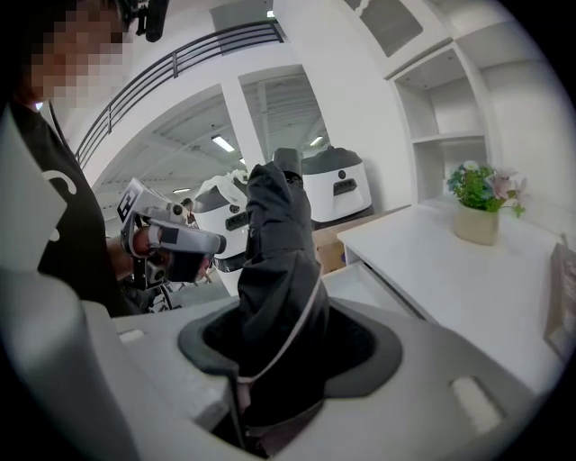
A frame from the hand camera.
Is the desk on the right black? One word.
No
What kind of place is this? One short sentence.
It's a bright, white-walled indoor space with a railed upper level and white furniture.
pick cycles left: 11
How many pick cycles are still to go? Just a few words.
11 pick cycles
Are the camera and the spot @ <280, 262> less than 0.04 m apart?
No
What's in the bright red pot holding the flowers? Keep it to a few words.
Pot is beige, holding flowers and greenery
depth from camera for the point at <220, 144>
Roughly 2.593 m
